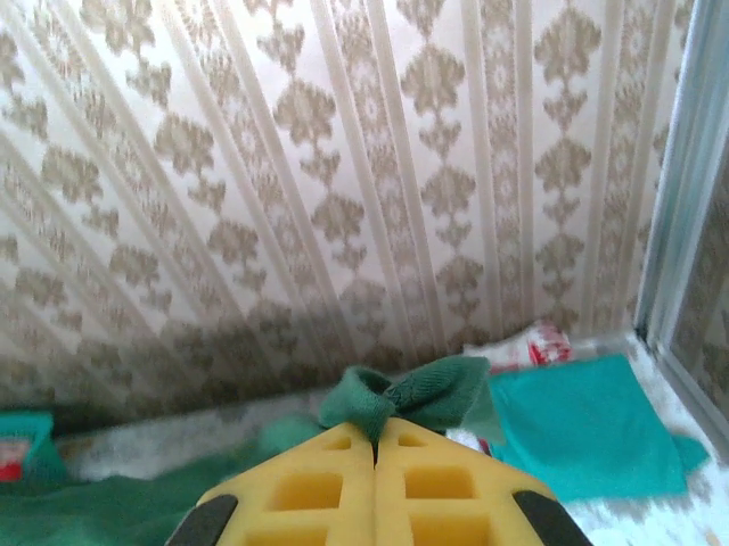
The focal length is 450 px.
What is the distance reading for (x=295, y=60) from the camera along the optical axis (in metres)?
0.448

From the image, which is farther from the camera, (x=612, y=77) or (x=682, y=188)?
(x=682, y=188)

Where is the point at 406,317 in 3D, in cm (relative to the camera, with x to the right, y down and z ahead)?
(5.8, 6.8, 67.3)

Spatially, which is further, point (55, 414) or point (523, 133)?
point (55, 414)

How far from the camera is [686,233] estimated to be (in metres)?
0.564

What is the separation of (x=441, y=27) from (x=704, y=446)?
1.873ft

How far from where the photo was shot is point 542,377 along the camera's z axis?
0.581m

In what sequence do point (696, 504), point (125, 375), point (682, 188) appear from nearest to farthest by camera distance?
point (696, 504) → point (682, 188) → point (125, 375)

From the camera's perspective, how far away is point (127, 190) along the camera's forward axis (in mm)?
523

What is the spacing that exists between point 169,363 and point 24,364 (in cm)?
22.2

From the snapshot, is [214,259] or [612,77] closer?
[612,77]

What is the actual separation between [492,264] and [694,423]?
0.323m

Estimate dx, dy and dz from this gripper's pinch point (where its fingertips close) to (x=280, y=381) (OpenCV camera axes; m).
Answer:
(-0.147, 0.147, 0.651)

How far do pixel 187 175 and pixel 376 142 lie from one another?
0.732 feet

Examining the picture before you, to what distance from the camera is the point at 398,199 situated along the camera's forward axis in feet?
1.810

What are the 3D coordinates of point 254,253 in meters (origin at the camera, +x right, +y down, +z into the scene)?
(-0.150, -0.026, 0.587)

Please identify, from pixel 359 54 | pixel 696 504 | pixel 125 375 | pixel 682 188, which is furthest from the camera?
pixel 125 375

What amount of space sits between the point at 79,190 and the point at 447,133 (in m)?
0.435

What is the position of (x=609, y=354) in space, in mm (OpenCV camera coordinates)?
(326, 110, 594)

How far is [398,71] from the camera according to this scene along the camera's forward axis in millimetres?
460

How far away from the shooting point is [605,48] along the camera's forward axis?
456 mm

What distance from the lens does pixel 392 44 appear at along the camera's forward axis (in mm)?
444

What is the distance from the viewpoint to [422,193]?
1.798ft

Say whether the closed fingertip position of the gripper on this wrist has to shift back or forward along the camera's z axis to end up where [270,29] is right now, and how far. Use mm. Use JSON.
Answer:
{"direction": "forward", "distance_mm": 335}

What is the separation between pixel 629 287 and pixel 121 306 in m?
0.745

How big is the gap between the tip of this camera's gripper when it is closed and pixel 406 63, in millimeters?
443

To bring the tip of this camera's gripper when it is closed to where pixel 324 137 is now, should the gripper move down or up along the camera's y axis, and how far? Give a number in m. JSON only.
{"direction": "up", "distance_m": 0.188}
